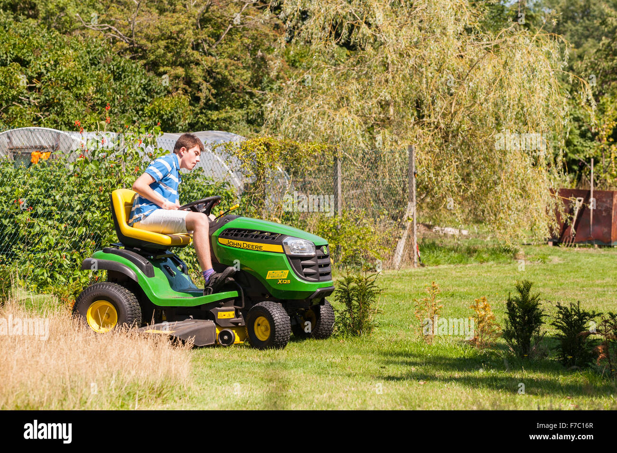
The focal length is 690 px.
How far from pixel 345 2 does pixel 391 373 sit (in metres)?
10.8

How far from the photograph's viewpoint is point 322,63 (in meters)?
14.7

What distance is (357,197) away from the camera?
12641 millimetres

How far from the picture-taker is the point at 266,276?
6.29 m

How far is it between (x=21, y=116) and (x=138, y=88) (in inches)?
158

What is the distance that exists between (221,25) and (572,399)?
20037 millimetres

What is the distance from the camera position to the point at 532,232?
15.4 meters

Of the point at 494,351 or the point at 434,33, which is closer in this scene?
the point at 494,351

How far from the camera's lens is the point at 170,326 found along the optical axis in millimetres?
6168

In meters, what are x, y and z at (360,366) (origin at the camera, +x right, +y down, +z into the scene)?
(0.43, 1.16, 5.73)

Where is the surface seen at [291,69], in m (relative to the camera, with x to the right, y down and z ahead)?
(-0.52, -4.88, 21.41)

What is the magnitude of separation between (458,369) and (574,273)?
25.7ft

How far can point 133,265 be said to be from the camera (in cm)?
649

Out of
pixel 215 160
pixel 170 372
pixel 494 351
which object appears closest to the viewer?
pixel 170 372

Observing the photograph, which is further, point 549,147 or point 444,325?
point 549,147

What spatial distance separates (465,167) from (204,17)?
11968 millimetres

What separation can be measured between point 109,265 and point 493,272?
806cm

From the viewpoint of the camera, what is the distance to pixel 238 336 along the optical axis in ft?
21.3

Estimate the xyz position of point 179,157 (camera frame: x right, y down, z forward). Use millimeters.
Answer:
(-1234, -661, 6594)

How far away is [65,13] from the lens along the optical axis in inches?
920

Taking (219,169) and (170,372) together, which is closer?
(170,372)

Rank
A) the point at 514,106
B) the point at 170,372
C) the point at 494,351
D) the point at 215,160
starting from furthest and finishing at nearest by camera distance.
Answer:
the point at 514,106 → the point at 215,160 → the point at 494,351 → the point at 170,372

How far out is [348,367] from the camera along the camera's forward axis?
5703mm
